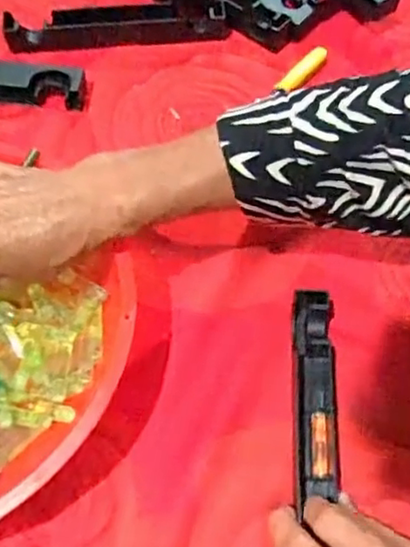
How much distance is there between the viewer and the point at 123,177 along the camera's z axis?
0.36m

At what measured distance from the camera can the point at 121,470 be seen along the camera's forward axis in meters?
0.40

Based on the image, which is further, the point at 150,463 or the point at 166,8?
the point at 166,8

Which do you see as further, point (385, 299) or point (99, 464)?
point (385, 299)

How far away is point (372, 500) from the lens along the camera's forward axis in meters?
0.39

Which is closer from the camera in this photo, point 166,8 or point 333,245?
point 333,245

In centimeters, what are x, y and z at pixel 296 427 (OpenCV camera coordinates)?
(6.1, 10.0, 41.4)

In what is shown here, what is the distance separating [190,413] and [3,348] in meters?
0.13

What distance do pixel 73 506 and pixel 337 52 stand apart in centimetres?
44.1

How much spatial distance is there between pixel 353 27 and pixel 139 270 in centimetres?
32.4

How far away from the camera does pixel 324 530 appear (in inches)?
13.30

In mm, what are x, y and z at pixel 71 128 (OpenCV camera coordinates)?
(-109, -122, 525)

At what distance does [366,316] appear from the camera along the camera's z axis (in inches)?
17.72

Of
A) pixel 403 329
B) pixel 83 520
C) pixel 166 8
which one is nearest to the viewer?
pixel 83 520

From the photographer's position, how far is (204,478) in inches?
15.66

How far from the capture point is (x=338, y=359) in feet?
1.42

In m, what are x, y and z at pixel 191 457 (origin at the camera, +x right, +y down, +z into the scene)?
(-0.007, 0.114, 0.402)

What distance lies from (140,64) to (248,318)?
10.68 inches

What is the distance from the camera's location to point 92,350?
40.4 centimetres

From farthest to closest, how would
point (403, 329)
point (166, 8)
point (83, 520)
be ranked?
point (166, 8)
point (403, 329)
point (83, 520)

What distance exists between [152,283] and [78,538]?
0.17 m

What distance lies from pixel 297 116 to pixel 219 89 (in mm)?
212

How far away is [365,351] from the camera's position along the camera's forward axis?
1.437 feet
